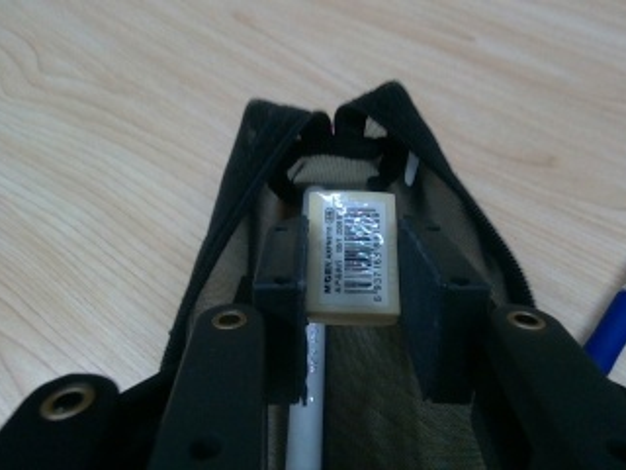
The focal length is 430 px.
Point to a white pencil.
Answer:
(308,412)

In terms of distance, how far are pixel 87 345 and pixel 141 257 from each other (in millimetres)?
45

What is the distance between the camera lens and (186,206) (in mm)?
213

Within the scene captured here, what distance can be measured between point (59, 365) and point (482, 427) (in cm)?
17.7

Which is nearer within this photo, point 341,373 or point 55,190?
point 341,373

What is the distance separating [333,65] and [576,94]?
0.135 m

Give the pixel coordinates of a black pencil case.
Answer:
(222, 202)

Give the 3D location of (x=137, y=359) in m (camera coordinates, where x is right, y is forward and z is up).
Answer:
(-0.074, 0.180, -0.053)

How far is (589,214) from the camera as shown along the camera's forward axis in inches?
7.75

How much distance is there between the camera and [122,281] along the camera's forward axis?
0.645ft

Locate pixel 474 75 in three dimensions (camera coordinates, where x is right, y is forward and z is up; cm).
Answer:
(9.2, 24.1, 9.1)

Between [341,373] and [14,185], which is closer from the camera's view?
[341,373]

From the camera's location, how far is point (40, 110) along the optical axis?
0.250 m

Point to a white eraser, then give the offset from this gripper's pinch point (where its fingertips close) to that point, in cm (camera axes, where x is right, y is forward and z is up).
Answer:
(351,247), offset (0.1, -0.9, 0.3)

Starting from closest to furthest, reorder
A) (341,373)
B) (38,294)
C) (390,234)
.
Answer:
(390,234) < (341,373) < (38,294)

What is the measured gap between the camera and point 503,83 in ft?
0.777

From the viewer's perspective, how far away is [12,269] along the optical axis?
203 mm

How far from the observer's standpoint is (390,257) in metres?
0.102

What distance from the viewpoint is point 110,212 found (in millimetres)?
214

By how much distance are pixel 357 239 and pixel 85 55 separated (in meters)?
0.256
